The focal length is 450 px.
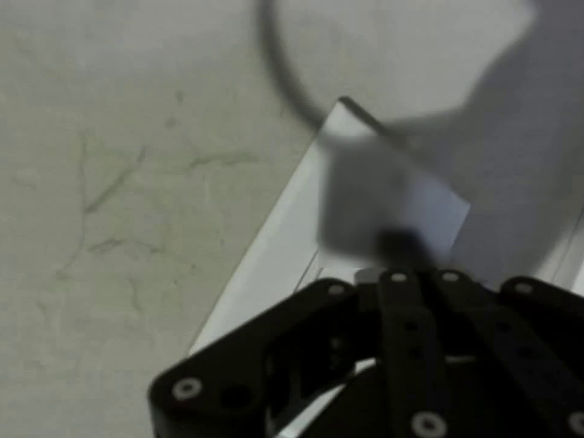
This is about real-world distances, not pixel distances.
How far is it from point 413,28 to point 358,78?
3.8cm

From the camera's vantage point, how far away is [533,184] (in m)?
0.225

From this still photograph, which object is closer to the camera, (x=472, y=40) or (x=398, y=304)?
(x=398, y=304)

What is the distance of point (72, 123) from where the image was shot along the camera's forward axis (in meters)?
0.154

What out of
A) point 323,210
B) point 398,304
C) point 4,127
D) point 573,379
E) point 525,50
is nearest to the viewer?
point 573,379

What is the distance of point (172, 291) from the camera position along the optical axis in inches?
6.52

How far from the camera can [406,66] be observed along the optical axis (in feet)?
0.651

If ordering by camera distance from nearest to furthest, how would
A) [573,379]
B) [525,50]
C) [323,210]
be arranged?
[573,379], [323,210], [525,50]

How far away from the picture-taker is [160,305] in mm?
164

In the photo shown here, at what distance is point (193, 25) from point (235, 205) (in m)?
0.068

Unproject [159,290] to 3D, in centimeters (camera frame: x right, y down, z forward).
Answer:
(-4.8, 2.6, 16.4)

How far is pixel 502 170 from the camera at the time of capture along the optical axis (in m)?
0.218

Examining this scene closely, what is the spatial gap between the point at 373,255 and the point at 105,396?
0.115 meters

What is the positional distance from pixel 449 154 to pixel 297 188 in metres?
0.079

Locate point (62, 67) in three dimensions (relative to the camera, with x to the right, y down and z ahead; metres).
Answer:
(-0.075, -0.050, 0.153)

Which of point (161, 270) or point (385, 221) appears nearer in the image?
point (161, 270)

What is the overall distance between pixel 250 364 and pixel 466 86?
176mm

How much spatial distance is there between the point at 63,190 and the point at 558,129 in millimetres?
233

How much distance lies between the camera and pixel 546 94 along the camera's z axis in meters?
0.226

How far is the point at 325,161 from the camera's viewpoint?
18.4 centimetres

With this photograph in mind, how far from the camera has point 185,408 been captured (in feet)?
0.269

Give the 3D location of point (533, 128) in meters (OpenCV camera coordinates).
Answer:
(0.125, -0.047, 0.224)

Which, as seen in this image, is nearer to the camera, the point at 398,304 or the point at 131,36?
the point at 398,304
